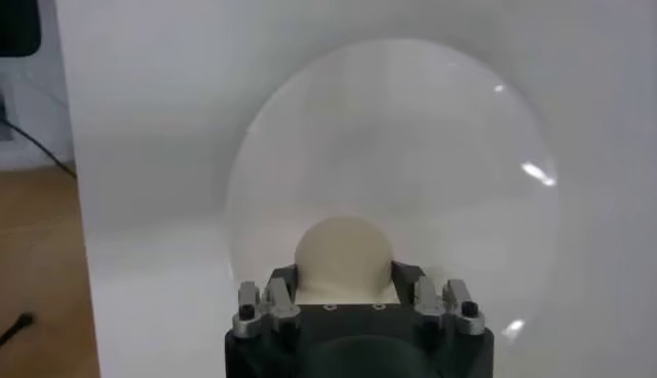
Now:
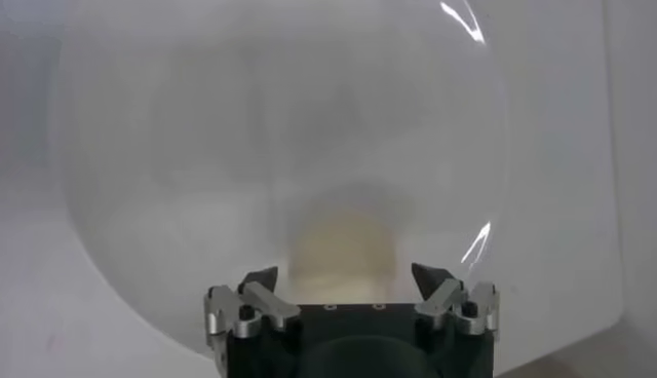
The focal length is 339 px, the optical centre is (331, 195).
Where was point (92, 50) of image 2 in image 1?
[251, 151]
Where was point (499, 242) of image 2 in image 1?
[554, 308]
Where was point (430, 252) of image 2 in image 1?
[491, 312]
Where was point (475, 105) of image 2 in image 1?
[539, 189]
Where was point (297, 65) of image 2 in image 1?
[393, 159]
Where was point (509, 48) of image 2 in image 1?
[574, 139]
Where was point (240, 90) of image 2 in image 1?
[350, 179]
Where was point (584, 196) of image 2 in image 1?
[643, 271]
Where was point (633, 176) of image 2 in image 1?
out of view
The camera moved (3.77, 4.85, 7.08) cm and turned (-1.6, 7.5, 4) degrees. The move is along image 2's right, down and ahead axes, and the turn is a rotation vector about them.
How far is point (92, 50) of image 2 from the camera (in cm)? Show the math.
Same point in image 1: (251, 151)
Lens distortion: small
Without the rotation = (251, 151) rotated by (1.6, -7.5, -4) degrees = (199, 147)
Disparity in x = 199 - 92 = 107 px
Pixels from centre = 199 - 331 = -132 px
Depth = (focal length * move right - pixels from centre * move ahead) / disparity = (339 * 3.77 - (-132) * 7.08) / 107 = (1278.03 - (-934.56)) / 107 = 2212.59 / 107 = 20.7 cm
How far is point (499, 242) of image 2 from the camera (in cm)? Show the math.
Same point in image 1: (554, 308)
Lens distortion: small
Without the rotation = (554, 308) rotated by (1.6, -7.5, -4) degrees = (500, 277)
Disparity in y = 277 - 242 = 35 px
Pixels from centre = 277 - 195 = 82 px
Depth = (focal length * move down - pixels from centre * move ahead) / disparity = (339 * 4.85 - 82 * 7.08) / 35 = (1644.15 - 580.56) / 35 = 1063.59 / 35 = 30.4 cm
